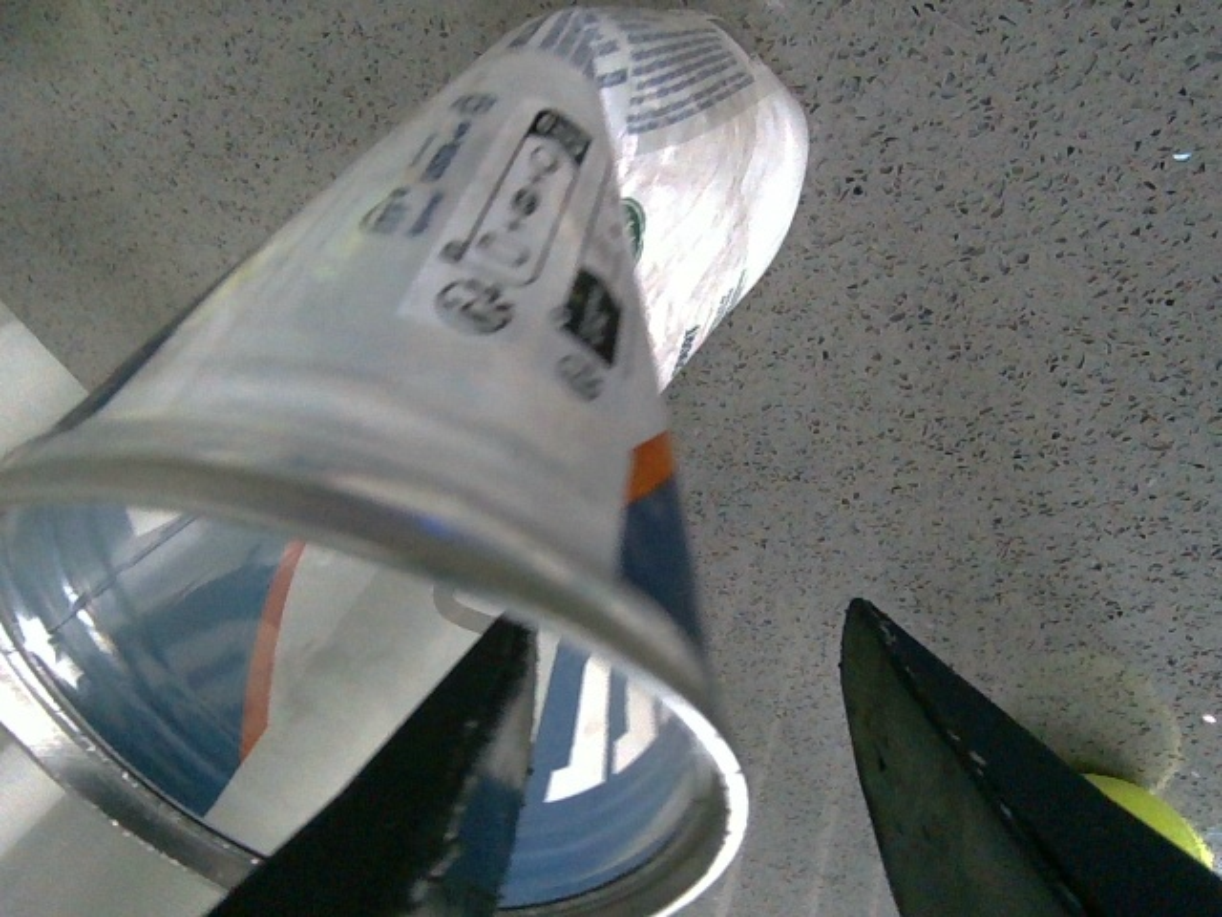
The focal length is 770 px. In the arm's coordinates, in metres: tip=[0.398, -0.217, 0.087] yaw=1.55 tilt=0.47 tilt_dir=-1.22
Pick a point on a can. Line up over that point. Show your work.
Can: pixel (426, 319)
Where the gripper would land: (889, 220)
Offset right in the picture ≈ -0.026 m
Offset up in the picture ≈ 0.044 m (measured parallel to the ground, though from here the point appears below the landing spot)
Picture right, in the arm's axes = (cos(yaw), sin(yaw)) = (cos(1.55), sin(1.55)) = (0.021, 1.000)
Picture up, in the arm's axes = (-sin(yaw), cos(yaw)) = (-1.000, 0.021)
Move = offset right × picture right + offset up × picture up = -0.026 × (0.021, 1.000) + 0.044 × (-1.000, 0.021) = (-0.045, -0.025) m
Goal = tip + move = (0.398, -0.217) + (-0.045, -0.025) = (0.353, -0.242) m
Length of the move = √((-0.045)² + (-0.025)²) = 0.051 m
Lined up already (within 0.02 m)? 0.051 ≥ 0.02, so no
